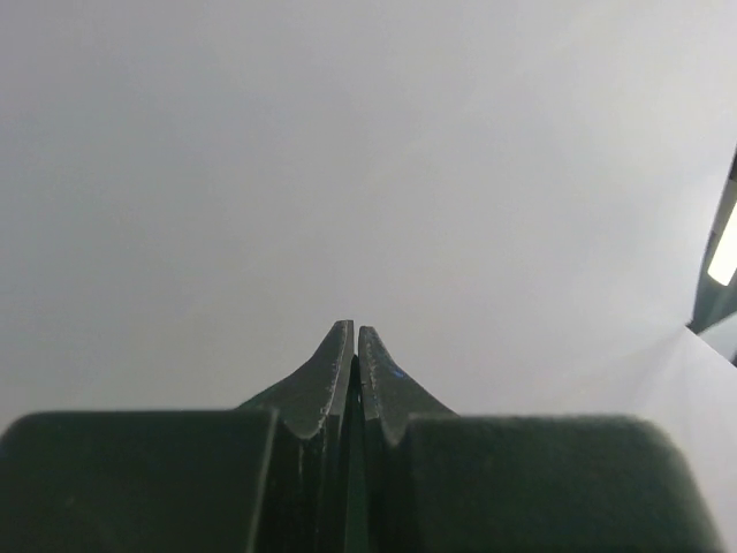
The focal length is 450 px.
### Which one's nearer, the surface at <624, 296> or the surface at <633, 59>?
surface at <633, 59>

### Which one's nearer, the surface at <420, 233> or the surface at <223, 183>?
surface at <223, 183>

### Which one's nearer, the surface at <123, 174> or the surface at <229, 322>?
surface at <123, 174>

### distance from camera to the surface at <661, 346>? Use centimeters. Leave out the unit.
76.2

